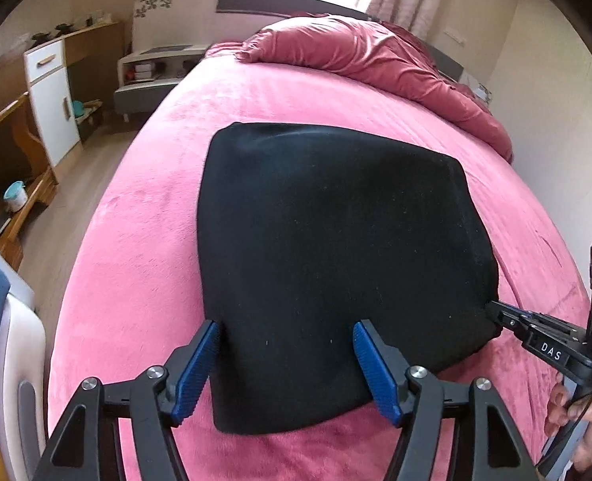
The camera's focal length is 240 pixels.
From where this photo was taken, how far away is the rumpled pink duvet at (x=371, y=59)? Answer: ~28.1 in
From where this photo was taken, how far away is point (x=212, y=347)? Answer: ~4.0 in
From where this photo was taken, how far away is the wide bed at (x=140, y=226)? Answer: ~7.9 in
From where this photo was taken, how far away is point (x=417, y=107)? Answer: ~30.5 in
From where this photo was taken, how far away is point (x=348, y=84)? Answer: ~26.8 in
From where this photo was taken, how far away is point (x=173, y=364)? Answer: ~2.9 in
